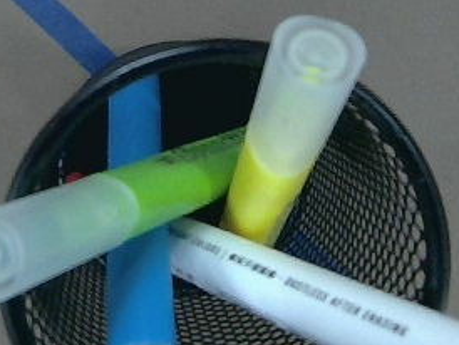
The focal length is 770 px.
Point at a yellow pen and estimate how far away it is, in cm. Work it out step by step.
Location: (314, 61)
Edges: (252, 112), (324, 144)
Size in pixels = sqrt((324 - 252)^2 + (144 - 112)^2) = 79 px
True size: about 1.5 cm
Distance from the camera = focal length * true size / size in pixels = 770 * 1.5 / 79 = 14.6 cm
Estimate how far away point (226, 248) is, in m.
0.182
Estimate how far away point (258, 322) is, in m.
0.213
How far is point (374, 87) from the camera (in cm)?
24.9
